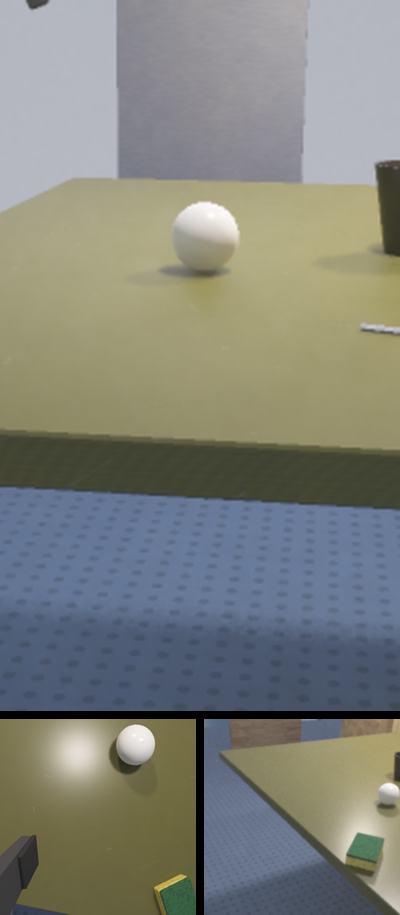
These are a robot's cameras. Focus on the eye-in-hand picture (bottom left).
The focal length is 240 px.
<question>Please tell me whether the ball located at 135,744 or pixel 174,766 is farther from the camera.</question>
<answer>Pixel 174,766.</answer>
<question>I want to know how far the sponge located at 177,897 is from the camera. (in centimetres)</question>
<answer>Around 37.4 centimeters.</answer>
<question>Give the 3D distance separating the ball located at 135,744 and the sponge located at 177,897. (in centimetres)</question>
<answer>Around 24.5 centimeters.</answer>
<question>What's the range from the camera to pixel 89,869 (centimetres)?</question>
<answer>Around 35.9 centimeters.</answer>
